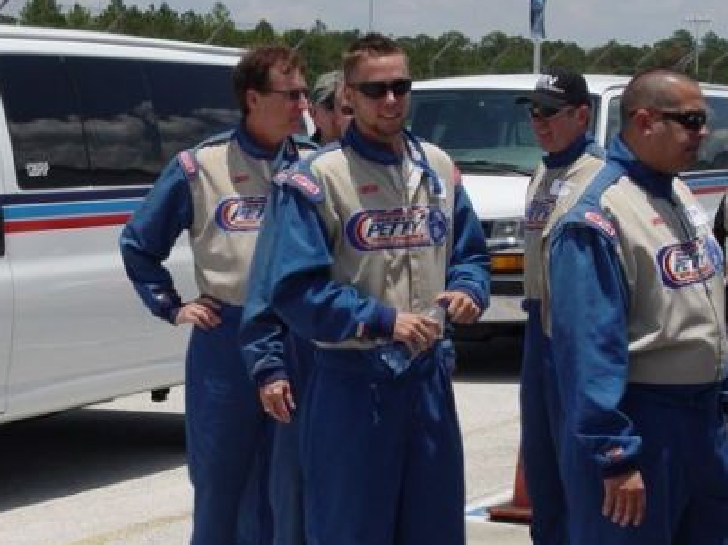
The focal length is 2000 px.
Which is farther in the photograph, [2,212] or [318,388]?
[2,212]

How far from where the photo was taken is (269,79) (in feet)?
22.2

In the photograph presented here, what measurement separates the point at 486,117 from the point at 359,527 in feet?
32.7

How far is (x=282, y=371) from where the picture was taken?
5.71 m

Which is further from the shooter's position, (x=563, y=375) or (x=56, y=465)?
(x=56, y=465)

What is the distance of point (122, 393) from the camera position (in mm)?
10015

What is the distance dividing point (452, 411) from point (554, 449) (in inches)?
67.2

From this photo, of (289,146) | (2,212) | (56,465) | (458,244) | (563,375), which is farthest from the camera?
(56,465)

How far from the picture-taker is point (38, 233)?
9.21 metres

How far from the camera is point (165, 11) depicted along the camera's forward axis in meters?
46.0

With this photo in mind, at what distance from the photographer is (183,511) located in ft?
30.6

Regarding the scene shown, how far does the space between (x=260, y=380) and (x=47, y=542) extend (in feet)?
10.8

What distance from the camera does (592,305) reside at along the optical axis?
4.80m

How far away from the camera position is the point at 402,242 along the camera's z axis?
566cm

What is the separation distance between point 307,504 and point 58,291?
157 inches

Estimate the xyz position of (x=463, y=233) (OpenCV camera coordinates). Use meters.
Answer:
(0.30, -0.12, 5.97)

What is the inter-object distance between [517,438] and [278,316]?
20.1 feet

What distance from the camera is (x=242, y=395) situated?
6.74m

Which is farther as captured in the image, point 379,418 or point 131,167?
point 131,167

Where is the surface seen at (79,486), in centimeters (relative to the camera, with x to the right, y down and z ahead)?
(-143, 108, 1007)

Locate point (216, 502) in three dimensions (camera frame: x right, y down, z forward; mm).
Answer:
(-500, 779, 6747)

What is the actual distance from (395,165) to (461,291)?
0.41 meters

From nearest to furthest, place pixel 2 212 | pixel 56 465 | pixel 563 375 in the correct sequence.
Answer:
pixel 563 375, pixel 2 212, pixel 56 465
